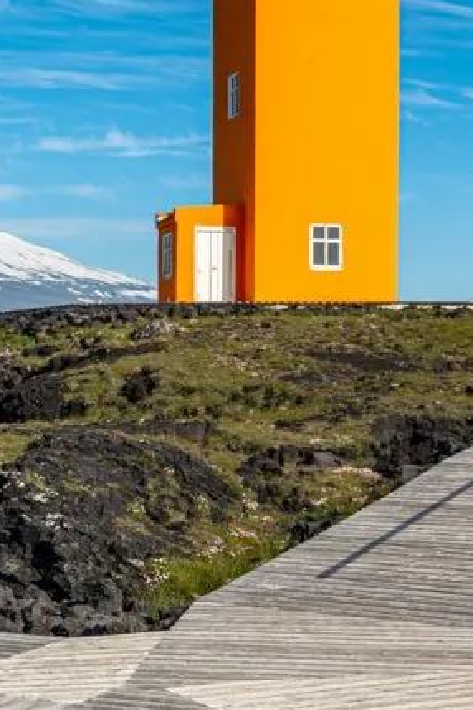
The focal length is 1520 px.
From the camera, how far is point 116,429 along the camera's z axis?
57.7 ft

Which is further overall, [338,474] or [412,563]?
[338,474]

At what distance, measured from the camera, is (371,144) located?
32.3 meters

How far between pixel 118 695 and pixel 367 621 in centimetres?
277

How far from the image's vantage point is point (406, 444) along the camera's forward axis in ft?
56.8

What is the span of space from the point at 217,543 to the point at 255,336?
9.86 metres

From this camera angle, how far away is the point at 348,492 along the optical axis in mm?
15769

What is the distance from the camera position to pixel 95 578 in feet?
42.6

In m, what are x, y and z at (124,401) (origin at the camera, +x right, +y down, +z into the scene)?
(-1.46, 0.60, 19.90)

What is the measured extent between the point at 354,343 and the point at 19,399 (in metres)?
5.79

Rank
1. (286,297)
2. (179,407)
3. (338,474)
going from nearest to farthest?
(338,474) < (179,407) < (286,297)

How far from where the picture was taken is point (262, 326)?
81.5ft

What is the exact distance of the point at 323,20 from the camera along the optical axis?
31.9 meters

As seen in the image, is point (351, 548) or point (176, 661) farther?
point (351, 548)

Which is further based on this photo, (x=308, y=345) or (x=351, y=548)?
(x=308, y=345)

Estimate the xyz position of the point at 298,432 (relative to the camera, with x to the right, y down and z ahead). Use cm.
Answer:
(74, 92, 1801)

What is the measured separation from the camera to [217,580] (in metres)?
13.2

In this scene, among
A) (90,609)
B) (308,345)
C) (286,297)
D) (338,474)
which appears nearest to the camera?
(90,609)

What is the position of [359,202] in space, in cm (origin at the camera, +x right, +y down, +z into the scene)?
(263, -325, 3227)

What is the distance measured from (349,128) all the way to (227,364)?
11914 millimetres

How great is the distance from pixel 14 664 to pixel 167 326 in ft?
52.2

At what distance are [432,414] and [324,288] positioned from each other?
1389 cm

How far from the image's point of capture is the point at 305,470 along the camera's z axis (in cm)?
1645
